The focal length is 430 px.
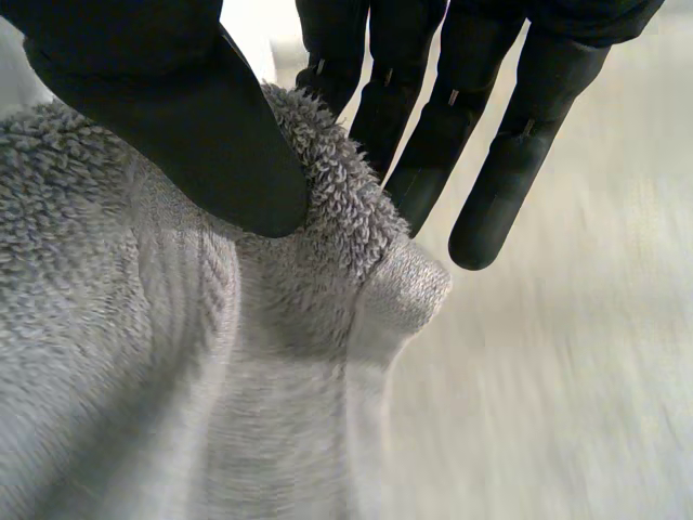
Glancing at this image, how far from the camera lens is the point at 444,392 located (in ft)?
1.803

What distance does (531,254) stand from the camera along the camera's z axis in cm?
61.3

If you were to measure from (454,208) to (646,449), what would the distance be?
38.9 centimetres

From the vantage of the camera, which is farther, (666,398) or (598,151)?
(598,151)

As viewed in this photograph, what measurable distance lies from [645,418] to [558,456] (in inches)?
4.50

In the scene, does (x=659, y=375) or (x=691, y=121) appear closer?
(x=659, y=375)

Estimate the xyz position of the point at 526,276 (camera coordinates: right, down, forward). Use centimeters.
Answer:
(25.9, 2.9, 59.9)

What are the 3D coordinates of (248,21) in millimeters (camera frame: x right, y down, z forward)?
(-160, -400, 719)

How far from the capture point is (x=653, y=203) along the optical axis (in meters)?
0.616

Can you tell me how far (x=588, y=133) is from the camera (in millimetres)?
687

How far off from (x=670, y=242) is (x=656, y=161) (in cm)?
13.9

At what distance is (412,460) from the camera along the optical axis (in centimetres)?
52.1

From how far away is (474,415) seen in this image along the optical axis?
0.532m

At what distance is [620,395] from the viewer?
51.5 cm

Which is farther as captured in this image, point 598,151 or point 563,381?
point 598,151

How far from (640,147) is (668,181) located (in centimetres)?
6.9

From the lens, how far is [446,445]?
522 millimetres

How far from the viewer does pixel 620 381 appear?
1.711 ft

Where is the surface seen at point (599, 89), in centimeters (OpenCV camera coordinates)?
(43.8, -28.6, 72.2)

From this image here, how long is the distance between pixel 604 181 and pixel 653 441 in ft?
1.200

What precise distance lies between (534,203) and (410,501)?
0.451m
